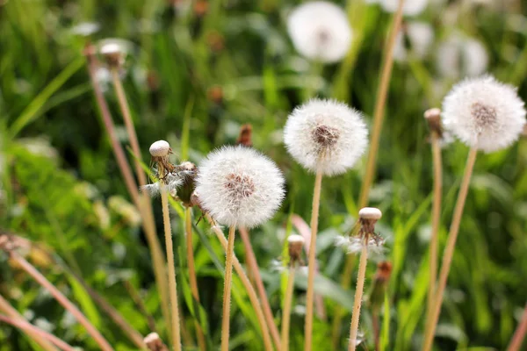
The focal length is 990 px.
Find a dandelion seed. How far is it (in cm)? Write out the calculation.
Pixel: (240, 186)
Edges: (199, 172), (281, 201)
Span in the image = √((281 − 199)² + (201 − 172)²) = 87 px
Real span ≈ 4.1 cm
Depth = focal length × real span ÷ span in the image = 990 × 4.1 ÷ 87 = 46.7 cm
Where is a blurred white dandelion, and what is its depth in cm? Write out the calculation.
Pixel: (326, 136)
Edges: (285, 127), (366, 144)
Span in the image = √((366 − 285)² + (144 − 127)²) = 83 px
Real span ≈ 4.2 cm
Depth = focal length × real span ÷ span in the image = 990 × 4.2 ÷ 83 = 50.1 cm
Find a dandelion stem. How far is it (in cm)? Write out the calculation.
Pixel: (435, 218)
Edges: (428, 315), (436, 132)
Span in the image = √((436 − 428)² + (315 − 132)²) = 183 px
Real span ≈ 10.8 cm
Depth = focal length × real span ÷ span in the image = 990 × 10.8 ÷ 183 = 58.4 cm
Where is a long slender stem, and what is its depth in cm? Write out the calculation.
Pixel: (132, 189)
Edges: (87, 47), (169, 321)
Span in the image = √((169 − 87)² + (321 − 47)²) = 286 px
Real span ≈ 18.5 cm
Depth = focal length × real span ÷ span in the image = 990 × 18.5 ÷ 286 = 64.0 cm
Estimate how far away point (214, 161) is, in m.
0.48
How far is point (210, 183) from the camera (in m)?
0.47
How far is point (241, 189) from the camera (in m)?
0.47
